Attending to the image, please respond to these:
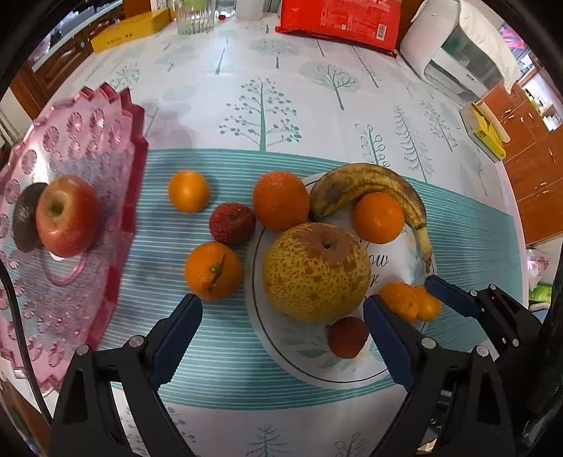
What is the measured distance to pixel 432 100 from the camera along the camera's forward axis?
0.310 meters

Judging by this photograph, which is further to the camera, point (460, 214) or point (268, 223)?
point (460, 214)

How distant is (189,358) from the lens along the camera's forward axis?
139 millimetres

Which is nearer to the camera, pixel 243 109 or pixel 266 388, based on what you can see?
pixel 266 388

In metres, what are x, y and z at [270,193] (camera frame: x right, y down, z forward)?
(-0.007, -0.030, 0.143)

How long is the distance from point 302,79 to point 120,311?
339 millimetres

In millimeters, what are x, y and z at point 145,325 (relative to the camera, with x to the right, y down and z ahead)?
(-108, 70, 139)

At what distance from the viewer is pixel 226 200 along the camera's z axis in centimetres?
17.6

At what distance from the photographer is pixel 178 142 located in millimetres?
183

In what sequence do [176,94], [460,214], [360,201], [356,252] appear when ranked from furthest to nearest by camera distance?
[460,214] > [176,94] > [360,201] > [356,252]

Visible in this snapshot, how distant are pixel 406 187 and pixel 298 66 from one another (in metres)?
0.237

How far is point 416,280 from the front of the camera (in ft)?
0.623

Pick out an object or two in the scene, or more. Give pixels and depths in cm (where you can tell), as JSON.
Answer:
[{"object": "ribbed glass", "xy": [195, 15]}, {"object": "small red fruit", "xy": [348, 335], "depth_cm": 13.9}, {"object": "red bag", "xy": [337, 21]}, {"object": "dark fruit", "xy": [26, 218]}, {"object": "yellow packet", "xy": [487, 132]}, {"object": "red apple", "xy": [67, 216]}]

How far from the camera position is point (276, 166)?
0.632ft

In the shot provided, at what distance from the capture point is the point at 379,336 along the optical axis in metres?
0.088

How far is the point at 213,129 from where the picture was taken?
192 millimetres

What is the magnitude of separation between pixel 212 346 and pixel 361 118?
29.9cm

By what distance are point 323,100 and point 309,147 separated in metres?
0.091
